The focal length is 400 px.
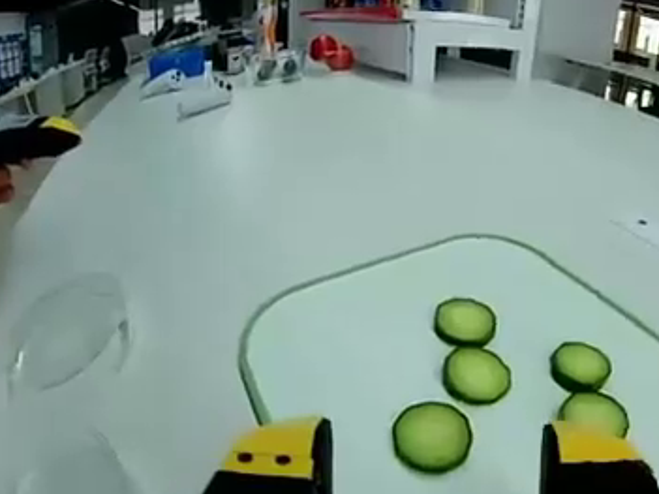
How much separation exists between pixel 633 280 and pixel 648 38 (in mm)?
6798

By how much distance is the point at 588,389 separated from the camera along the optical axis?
0.147m

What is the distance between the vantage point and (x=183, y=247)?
298 mm

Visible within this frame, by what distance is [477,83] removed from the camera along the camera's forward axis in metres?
0.825

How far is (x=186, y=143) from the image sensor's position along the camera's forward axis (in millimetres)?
521

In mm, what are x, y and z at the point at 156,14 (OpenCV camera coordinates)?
(-3175, -3682, 5352)

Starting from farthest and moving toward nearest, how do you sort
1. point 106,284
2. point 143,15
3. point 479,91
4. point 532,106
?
point 143,15, point 479,91, point 532,106, point 106,284

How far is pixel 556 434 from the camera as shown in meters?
0.085

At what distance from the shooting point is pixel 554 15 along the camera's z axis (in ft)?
6.467

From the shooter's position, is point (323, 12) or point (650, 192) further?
point (323, 12)

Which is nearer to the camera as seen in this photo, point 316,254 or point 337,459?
point 337,459

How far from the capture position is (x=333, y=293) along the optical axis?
0.758 feet

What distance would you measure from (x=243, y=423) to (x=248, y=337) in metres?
0.051

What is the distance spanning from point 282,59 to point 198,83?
0.290 m

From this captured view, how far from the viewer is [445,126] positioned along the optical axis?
0.516m

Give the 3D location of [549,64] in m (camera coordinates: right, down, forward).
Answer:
(1.403, -1.246, 2.149)

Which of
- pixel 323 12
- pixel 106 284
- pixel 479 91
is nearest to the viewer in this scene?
pixel 106 284

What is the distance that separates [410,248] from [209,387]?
0.532 ft

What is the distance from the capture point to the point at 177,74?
93.8 centimetres

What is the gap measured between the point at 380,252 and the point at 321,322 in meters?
0.080

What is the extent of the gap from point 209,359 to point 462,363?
13.1 centimetres

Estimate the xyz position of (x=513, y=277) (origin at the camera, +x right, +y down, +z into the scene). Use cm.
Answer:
(11.4, 2.0, 22.7)

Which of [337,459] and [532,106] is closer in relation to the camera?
[337,459]
